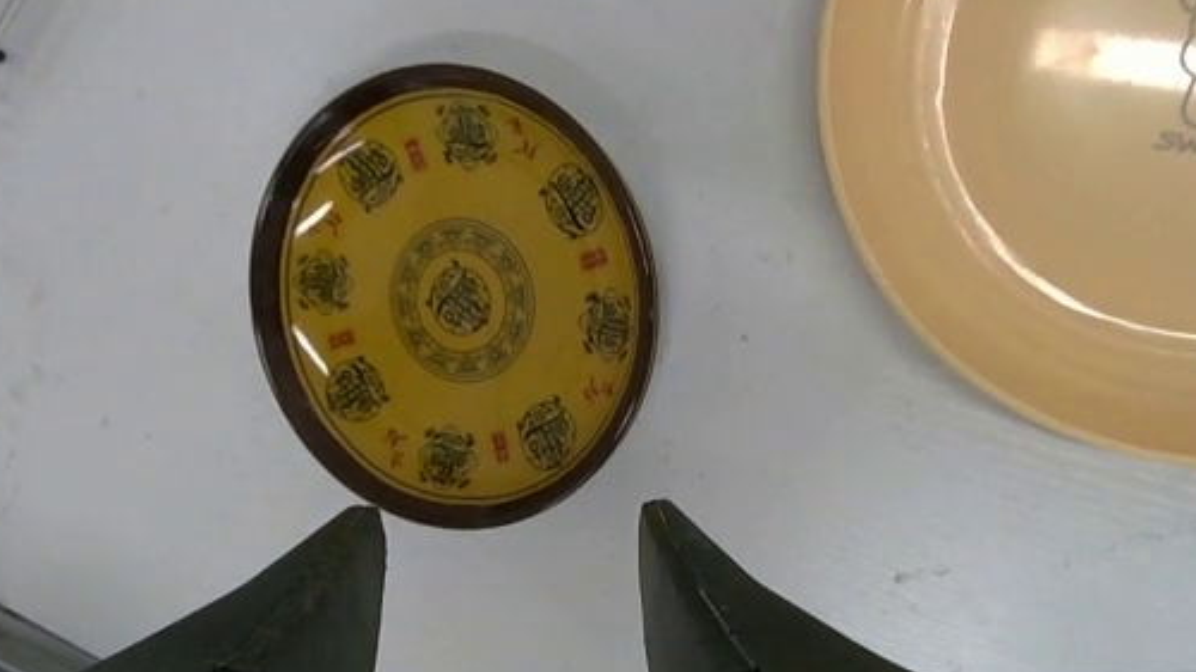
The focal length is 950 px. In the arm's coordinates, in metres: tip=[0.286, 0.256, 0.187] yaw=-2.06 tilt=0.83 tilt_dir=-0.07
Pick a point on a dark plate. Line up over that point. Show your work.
Dark plate: at (455, 292)
Where the gripper would land: (737, 394)
Error right in the picture: about -0.092 m
Error up in the picture: about 0.033 m
Picture right, in the arm's axes = (cos(yaw), sin(yaw)) = (cos(-2.06), sin(-2.06)) = (-0.470, -0.883)
Picture up, in the arm's axes = (-sin(yaw), cos(yaw)) = (0.883, -0.470)
Move = error right * picture right + error up * picture up = -0.092 * (-0.470, -0.883) + 0.033 * (0.883, -0.470) = (0.072, 0.066) m
Goal = tip + move = (0.286, 0.256) + (0.072, 0.066) = (0.358, 0.322) m
Distance to move = sqrt(0.072^2 + 0.066^2) = 0.098 m
Lined up to begin with (within 0.02 m)? 0.098 >= 0.02, so no
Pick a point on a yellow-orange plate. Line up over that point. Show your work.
Yellow-orange plate: at (1089, 132)
Where the gripper would land: (737, 394)
Error right in the picture: about 0.092 m
Error up in the picture: about 0.072 m
Picture right, in the arm's axes = (cos(yaw), sin(yaw)) = (cos(-2.06), sin(-2.06)) = (-0.470, -0.883)
Picture up, in the arm's axes = (-sin(yaw), cos(yaw)) = (0.883, -0.470)
Move = error right * picture right + error up * picture up = 0.092 * (-0.470, -0.883) + 0.072 * (0.883, -0.470) = (0.020, -0.115) m
Goal = tip + move = (0.286, 0.256) + (0.020, -0.115) = (0.306, 0.141) m
Distance to move = sqrt(0.020^2 + (-0.115)^2) = 0.117 m
Lined up to begin with (within 0.02 m)? 0.117 >= 0.02, so no
